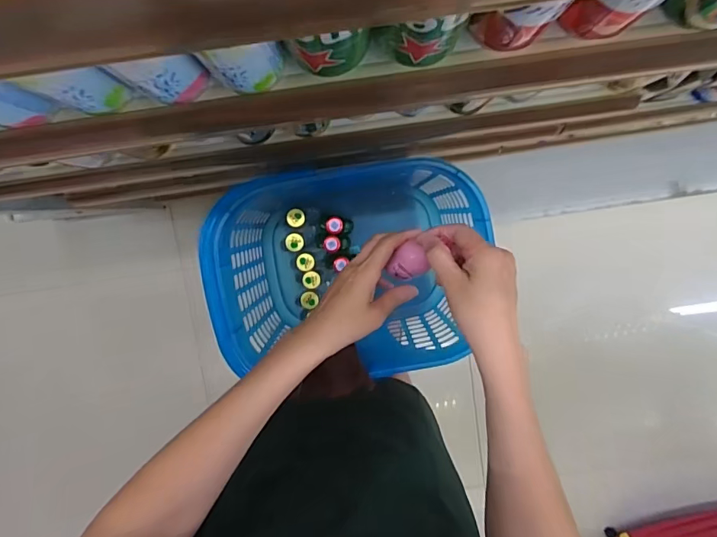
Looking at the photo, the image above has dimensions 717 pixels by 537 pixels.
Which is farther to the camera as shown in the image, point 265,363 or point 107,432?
point 107,432

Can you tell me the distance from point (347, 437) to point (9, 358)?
156.9 cm

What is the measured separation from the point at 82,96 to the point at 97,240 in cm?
154.7

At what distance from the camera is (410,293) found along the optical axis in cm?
51.5

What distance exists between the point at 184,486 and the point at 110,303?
1.643 m

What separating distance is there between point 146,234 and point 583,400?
187.0 centimetres

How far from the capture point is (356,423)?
649 millimetres

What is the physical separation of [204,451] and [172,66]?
11.62 inches

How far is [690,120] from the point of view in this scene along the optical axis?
115.9 centimetres

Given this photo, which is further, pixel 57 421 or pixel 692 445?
pixel 57 421

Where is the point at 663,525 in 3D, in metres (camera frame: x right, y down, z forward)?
(0.898, 0.756, 1.387)

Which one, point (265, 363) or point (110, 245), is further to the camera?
point (110, 245)

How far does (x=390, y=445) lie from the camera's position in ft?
1.978

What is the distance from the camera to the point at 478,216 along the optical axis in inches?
25.95

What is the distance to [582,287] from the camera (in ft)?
6.168

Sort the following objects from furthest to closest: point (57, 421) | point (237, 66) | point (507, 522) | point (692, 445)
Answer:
point (57, 421) > point (692, 445) > point (507, 522) > point (237, 66)

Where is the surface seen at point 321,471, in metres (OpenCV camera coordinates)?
(-0.043, 0.234, 0.543)

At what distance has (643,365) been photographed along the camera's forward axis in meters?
1.721

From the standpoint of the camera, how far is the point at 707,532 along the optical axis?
129.4 centimetres

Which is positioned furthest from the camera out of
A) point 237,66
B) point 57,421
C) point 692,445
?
point 57,421

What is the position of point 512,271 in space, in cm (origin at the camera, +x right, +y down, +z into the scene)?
(13.6, 0.2, 41.7)

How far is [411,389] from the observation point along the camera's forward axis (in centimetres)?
87.5

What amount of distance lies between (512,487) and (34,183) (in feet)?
2.396
